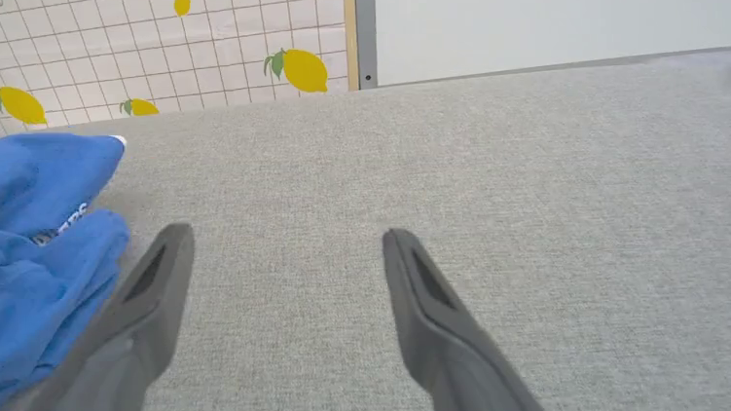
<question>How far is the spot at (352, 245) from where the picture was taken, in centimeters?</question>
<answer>around 24.5 centimeters</answer>
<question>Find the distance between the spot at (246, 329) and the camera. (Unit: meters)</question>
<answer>around 0.203 meters</answer>
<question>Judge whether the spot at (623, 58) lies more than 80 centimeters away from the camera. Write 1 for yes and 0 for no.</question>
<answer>1</answer>
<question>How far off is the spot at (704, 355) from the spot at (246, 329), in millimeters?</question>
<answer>around 173 millimeters</answer>
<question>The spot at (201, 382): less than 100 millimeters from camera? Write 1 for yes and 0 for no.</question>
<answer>0</answer>
